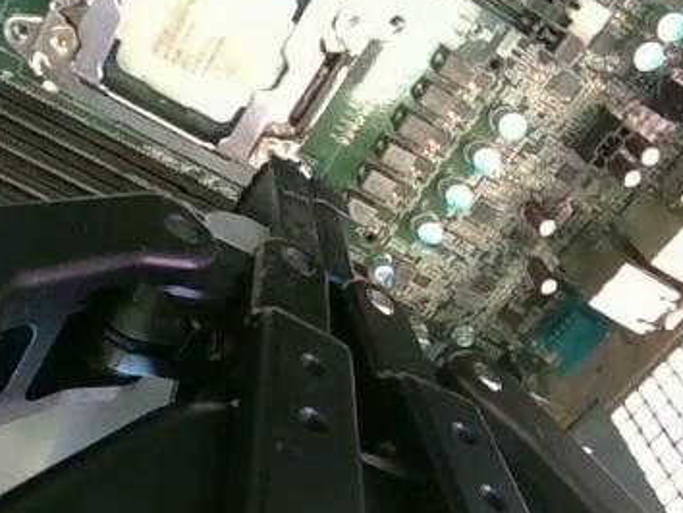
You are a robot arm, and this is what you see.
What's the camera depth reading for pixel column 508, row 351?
28.0 centimetres

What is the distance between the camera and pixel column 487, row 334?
27.8 centimetres

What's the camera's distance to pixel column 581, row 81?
23.6 centimetres

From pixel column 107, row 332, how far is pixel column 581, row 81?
18.0 centimetres

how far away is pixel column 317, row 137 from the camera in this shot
23.7 centimetres

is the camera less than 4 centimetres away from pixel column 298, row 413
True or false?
False

